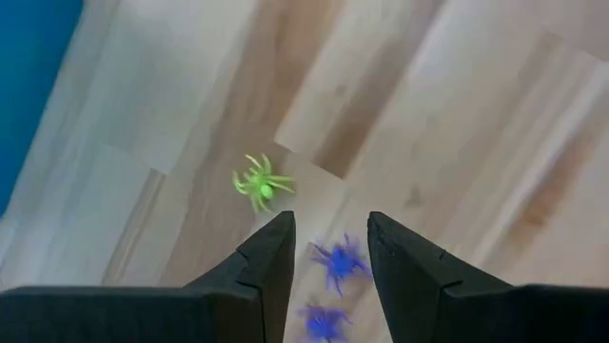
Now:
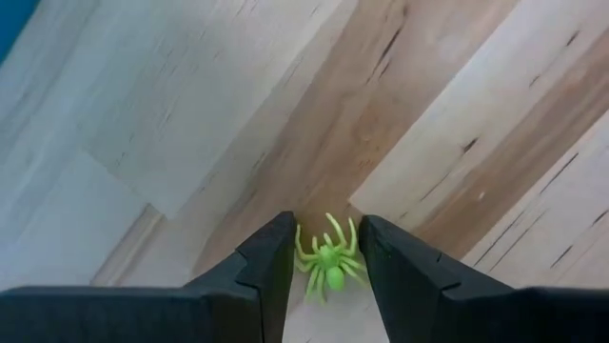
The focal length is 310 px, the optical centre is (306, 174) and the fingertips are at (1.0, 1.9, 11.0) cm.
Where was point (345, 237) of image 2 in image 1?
[261, 165]
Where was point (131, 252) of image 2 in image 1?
[146, 205]
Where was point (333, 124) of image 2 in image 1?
[254, 93]
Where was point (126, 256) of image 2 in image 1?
[143, 209]
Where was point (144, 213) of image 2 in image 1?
[150, 175]
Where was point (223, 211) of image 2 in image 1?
[197, 167]
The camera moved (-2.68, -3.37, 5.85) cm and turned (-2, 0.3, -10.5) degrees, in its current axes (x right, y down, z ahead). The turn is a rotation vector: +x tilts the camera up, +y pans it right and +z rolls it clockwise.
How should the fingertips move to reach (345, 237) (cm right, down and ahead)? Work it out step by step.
Same point in image 1: (261, 165)
Lens distortion: small
Corrected for the turn = (261, 165) rotated by (2, -0.3, 10.5) degrees = (263, 146)
Shift in y = 146 - 237 = -91 px
Pixels from centre = 146 - 174 = -28 px
Depth = (focal length * move down - pixels from centre * move ahead) / shift = (310 * (-3.37) - (-28) * 5.85) / (-91) = (-1044.7 - (-163.8)) / (-91) = -880.9 / (-91) = 9.7 cm
Right of the camera = (x - centre x) * depth / focal length = (345 - 306) * 9.7 / 310 = 1.2 cm
Down from the camera = (y - centre y) * depth / focal length = (237 - 174) * 9.7 / 310 = 2.0 cm
Offset = (right, down, depth) - fingertips = (1.2, 2.0, 9.7) - (1.0, 1.9, 11.0) = (0.2, 0.1, -1.3) cm
Is that point where the fingertips would close? yes
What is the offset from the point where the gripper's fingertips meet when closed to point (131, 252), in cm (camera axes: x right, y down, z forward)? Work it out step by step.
Same point in image 1: (146, 205)
Lens distortion: small
Corrected for the turn = (146, 205) rotated by (2, -0.3, 10.5) degrees = (142, 164)
Shift in y = 164 - 252 = -88 px
Pixels from centre = 164 - 174 = -10 px
Depth = (focal length * move down - pixels from centre * move ahead) / shift = (310 * (-3.37) - (-10) * 5.85) / (-88) = (-1044.7 - (-58.5)) / (-88) = -986.2 / (-88) = 11.2 cm
Right of the camera = (x - centre x) * depth / focal length = (131 - 306) * 11.2 / 310 = -6.3 cm
Down from the camera = (y - centre y) * depth / focal length = (252 - 174) * 11.2 / 310 = 2.8 cm
Offset = (right, down, depth) - fingertips = (-6.3, 2.8, 11.2) - (1.0, 1.9, 11.0) = (-7.3, 0.9, 0.2) cm
Is that point where the fingertips would close? no
